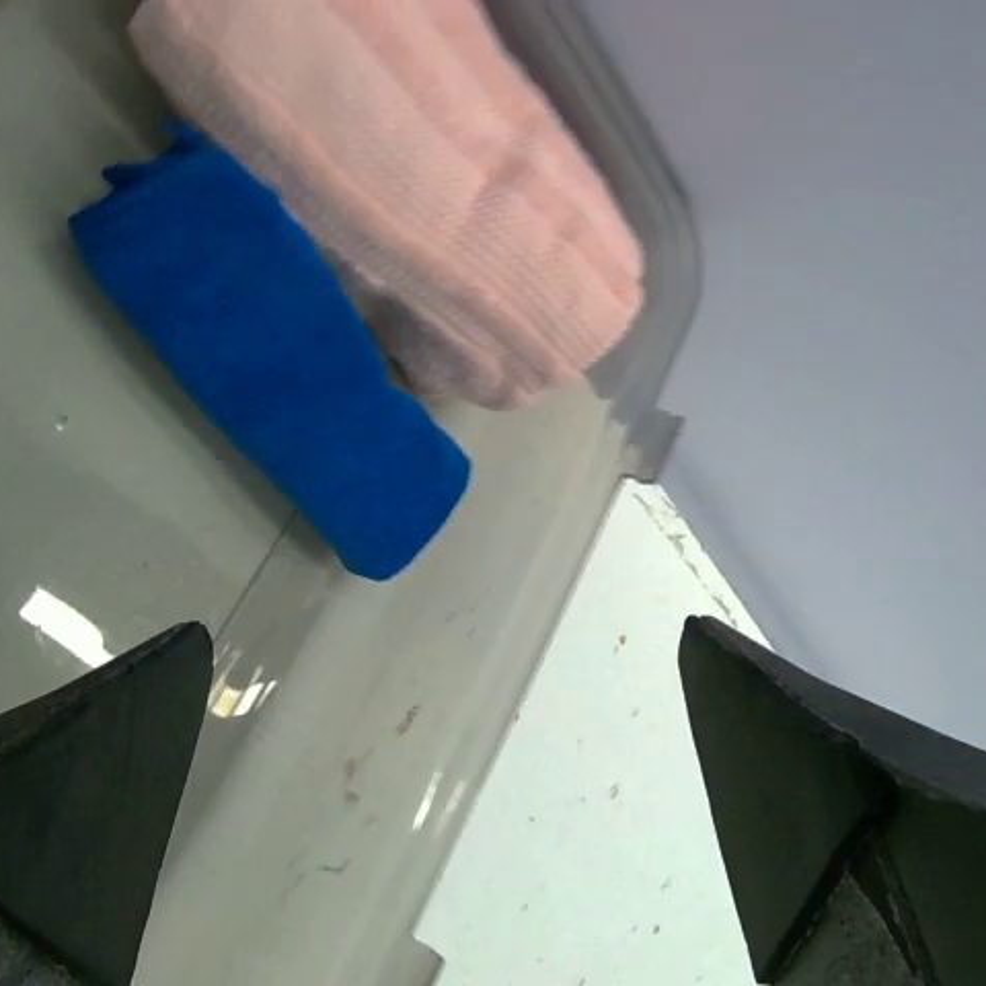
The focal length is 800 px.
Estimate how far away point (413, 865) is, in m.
0.362
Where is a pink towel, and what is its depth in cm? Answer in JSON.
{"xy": [389, 118], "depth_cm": 24.6}
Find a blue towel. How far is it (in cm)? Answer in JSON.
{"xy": [194, 247], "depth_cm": 24.2}
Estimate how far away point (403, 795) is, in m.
0.357
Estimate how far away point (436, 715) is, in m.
0.369
